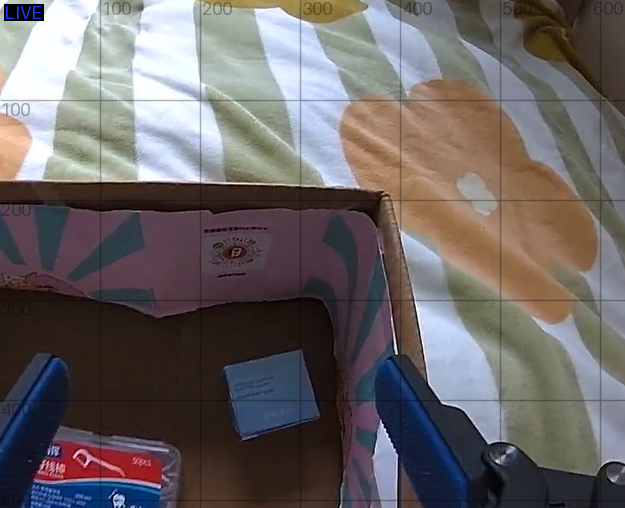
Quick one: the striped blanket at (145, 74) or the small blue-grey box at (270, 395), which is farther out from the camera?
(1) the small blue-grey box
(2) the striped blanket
2
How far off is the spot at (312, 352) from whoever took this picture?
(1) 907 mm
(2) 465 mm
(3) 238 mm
3
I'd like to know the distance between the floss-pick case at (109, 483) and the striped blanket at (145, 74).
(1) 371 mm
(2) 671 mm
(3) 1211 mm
1
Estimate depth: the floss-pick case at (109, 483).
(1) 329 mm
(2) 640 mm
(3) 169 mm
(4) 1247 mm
3
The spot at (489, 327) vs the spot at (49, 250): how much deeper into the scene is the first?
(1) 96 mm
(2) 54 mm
1
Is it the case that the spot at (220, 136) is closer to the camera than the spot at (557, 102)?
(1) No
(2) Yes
2
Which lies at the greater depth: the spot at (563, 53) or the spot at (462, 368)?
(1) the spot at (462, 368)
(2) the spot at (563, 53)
2
